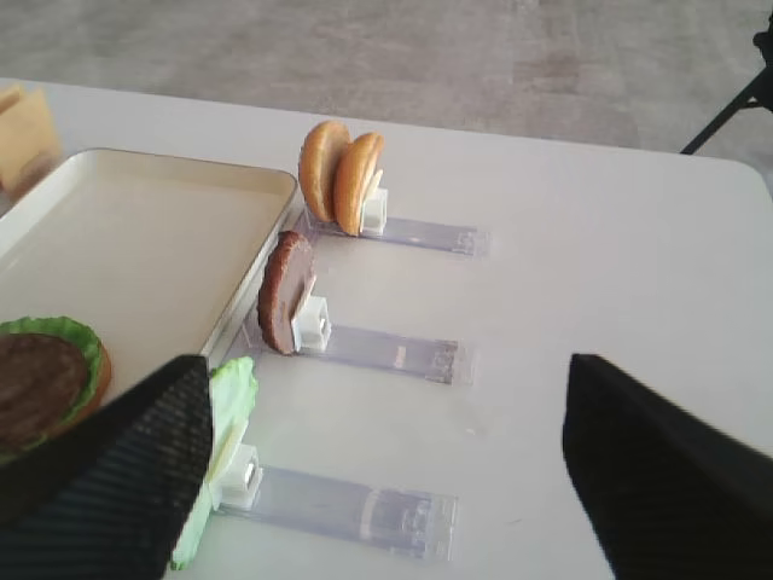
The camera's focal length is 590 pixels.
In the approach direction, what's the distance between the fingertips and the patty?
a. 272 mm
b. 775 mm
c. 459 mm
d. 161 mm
a.
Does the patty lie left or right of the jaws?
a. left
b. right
a.
